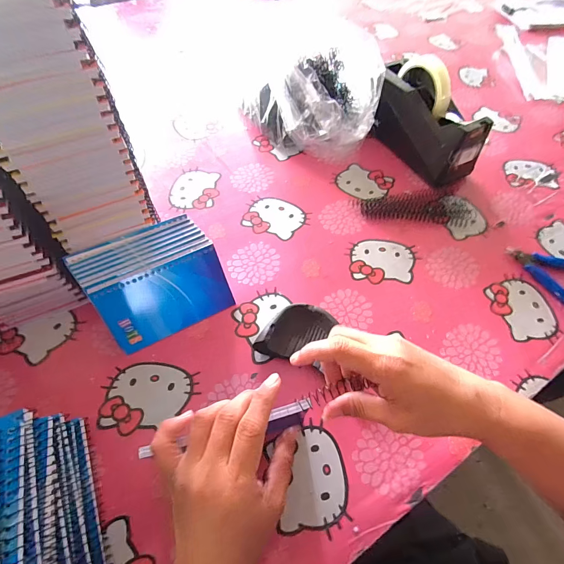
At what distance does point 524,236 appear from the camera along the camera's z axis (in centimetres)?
45.8

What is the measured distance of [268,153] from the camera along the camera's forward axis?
0.541m

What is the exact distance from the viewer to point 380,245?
44.4 centimetres

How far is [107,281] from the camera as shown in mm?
326

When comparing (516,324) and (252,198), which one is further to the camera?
(252,198)

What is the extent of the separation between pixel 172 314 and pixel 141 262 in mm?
67

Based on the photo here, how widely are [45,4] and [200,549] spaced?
1.164ft

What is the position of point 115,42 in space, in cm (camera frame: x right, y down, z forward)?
(-37.0, -53.2, 72.8)

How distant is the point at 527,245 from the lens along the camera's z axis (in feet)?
1.473

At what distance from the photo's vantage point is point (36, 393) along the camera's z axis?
0.329m

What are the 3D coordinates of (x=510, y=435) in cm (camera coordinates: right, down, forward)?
(15.4, 10.3, 22.0)

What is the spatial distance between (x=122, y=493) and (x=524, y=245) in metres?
0.555

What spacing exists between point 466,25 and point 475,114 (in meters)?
0.402

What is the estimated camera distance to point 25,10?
20.0cm

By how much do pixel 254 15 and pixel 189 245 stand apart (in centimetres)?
82.8

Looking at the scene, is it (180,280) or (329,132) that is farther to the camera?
(329,132)

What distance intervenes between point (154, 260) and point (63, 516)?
22.1 centimetres

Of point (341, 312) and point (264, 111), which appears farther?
point (264, 111)

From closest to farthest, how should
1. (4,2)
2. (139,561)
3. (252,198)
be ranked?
(4,2), (139,561), (252,198)

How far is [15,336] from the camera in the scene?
366 millimetres

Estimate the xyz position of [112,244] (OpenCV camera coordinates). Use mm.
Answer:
(-179, -40, 346)

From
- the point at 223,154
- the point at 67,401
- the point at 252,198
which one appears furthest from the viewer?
the point at 223,154

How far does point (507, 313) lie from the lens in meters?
0.394
